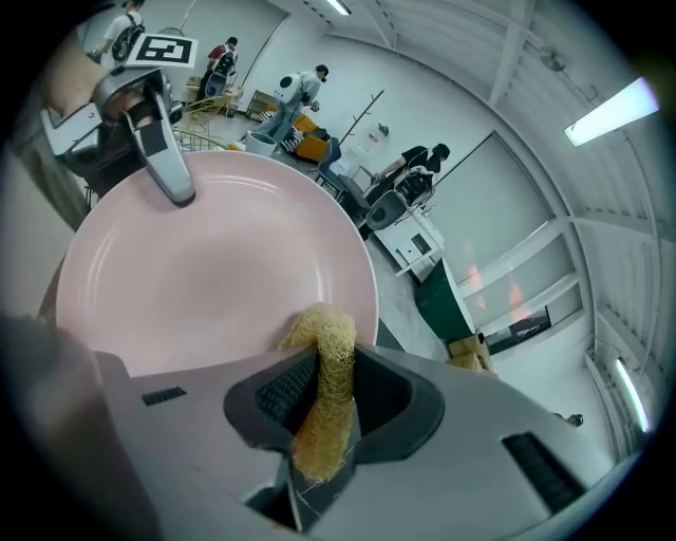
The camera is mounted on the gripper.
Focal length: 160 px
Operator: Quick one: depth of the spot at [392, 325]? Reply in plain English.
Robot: The distance from the camera to the spot at [392, 325] comes out to 1.63 m.
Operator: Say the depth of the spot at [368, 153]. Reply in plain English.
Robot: The estimated depth of the spot at [368, 153] from the camera is 2.31 m.
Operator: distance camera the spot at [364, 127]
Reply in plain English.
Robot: The distance from the camera to the spot at [364, 127] comes out to 2.10 m.
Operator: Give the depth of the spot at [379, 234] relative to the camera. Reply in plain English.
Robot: The camera is separated from the spot at [379, 234] by 2.24 m.
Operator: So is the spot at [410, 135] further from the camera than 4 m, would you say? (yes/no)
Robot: No.
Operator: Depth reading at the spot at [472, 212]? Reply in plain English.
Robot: The estimated depth of the spot at [472, 212] from the camera is 1.92 m.
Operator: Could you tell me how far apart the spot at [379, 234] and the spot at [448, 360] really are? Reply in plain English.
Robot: The distance separating the spot at [379, 234] and the spot at [448, 360] is roughly 2.14 m.
